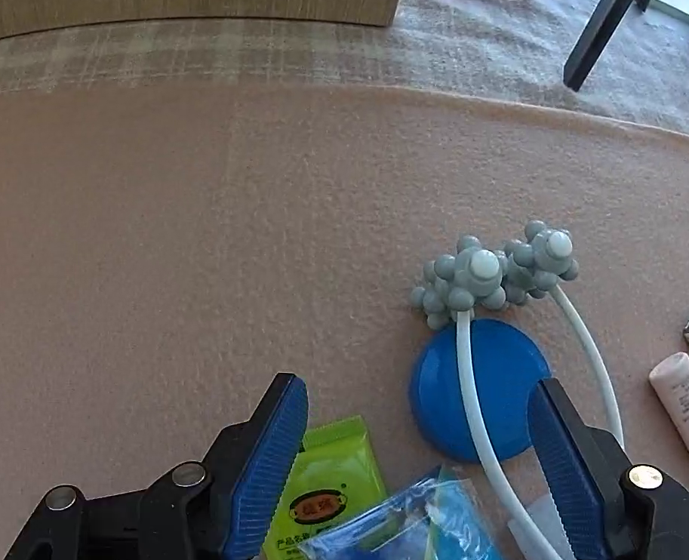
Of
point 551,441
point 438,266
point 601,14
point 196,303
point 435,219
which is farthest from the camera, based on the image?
point 601,14

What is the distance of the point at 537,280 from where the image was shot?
137mm

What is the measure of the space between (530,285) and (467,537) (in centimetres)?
8.5

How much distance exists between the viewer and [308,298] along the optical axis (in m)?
0.164

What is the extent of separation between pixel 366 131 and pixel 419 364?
0.104 meters

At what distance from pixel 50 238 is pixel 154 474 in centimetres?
9.7

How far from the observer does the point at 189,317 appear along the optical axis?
0.509ft

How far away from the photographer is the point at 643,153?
0.220 metres

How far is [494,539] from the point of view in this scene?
13.5 centimetres

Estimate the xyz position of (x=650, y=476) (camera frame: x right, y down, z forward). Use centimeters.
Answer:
(5.2, 3.6, 6.4)

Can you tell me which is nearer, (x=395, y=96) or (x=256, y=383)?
(x=256, y=383)

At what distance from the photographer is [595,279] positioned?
0.183 m

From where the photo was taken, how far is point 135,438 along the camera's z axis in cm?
13.7

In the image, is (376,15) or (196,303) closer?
(196,303)

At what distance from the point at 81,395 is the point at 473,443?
0.435ft

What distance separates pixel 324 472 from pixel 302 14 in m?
0.215

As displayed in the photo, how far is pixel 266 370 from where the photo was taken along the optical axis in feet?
0.500

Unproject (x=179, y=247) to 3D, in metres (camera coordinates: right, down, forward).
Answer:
(-0.061, -0.011, 0.164)

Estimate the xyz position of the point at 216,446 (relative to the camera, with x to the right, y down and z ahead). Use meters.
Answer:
(-0.027, 0.033, 0.087)

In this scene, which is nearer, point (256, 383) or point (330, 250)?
point (256, 383)

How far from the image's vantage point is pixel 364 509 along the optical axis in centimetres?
12.7

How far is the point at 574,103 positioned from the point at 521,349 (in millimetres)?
161

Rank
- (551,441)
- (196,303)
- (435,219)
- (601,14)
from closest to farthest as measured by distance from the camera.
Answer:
(551,441)
(196,303)
(435,219)
(601,14)
